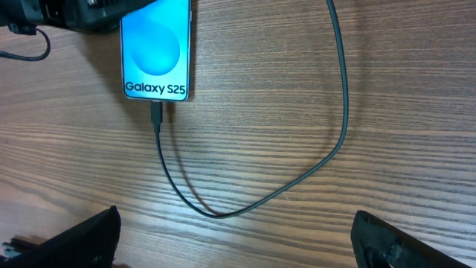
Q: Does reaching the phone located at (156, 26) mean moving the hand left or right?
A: left
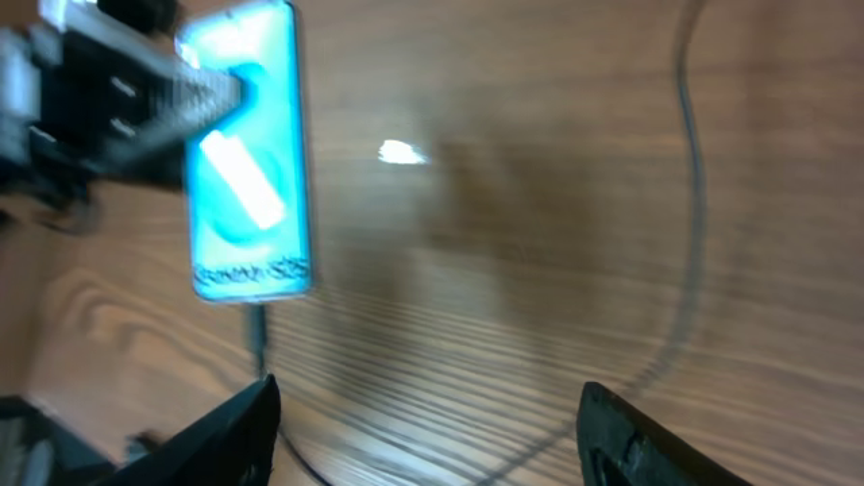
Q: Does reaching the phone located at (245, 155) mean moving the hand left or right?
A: left
